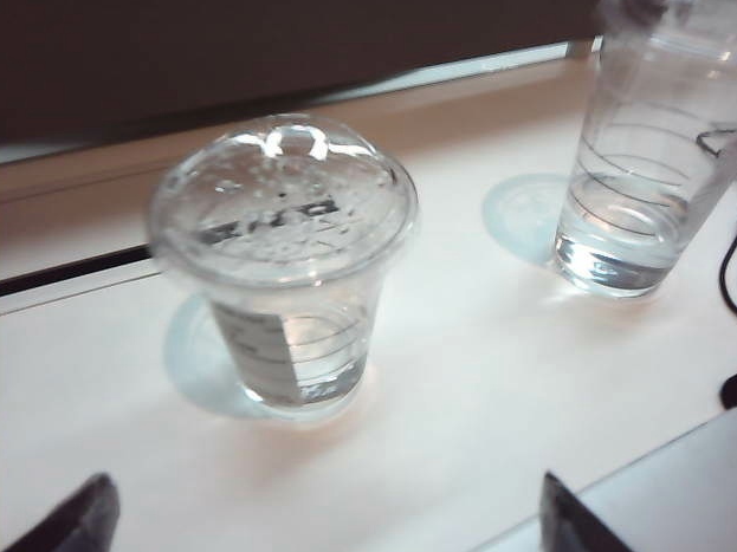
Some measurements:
* **real distance the spot at (x=335, y=521) to the spot at (x=483, y=541) (centimetres):** 5.9
* **foreground pick, the spot at (x=91, y=99) vs the spot at (x=548, y=115):** spot at (x=91, y=99)
* **the spot at (x=347, y=92) z-depth (centimetres):** 47.9
* **the spot at (x=46, y=283) range from camera (centimetres):** 31.2
* **closer to viewer the spot at (x=483, y=541) vs the spot at (x=545, y=254):** spot at (x=483, y=541)
* **the spot at (x=335, y=521) depth from viewpoint (centimetres):** 21.6
